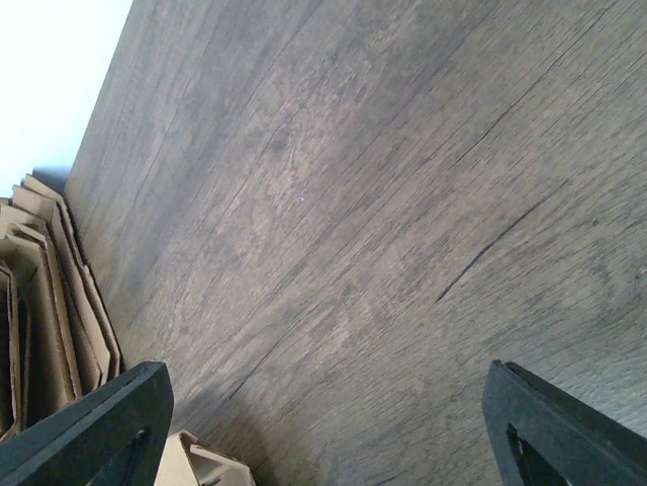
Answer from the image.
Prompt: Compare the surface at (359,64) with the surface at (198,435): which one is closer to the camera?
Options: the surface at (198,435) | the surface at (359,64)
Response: the surface at (359,64)

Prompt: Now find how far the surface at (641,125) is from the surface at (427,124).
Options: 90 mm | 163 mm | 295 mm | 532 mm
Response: 90 mm

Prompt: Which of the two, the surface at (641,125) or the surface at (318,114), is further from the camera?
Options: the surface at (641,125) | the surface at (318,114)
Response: the surface at (318,114)

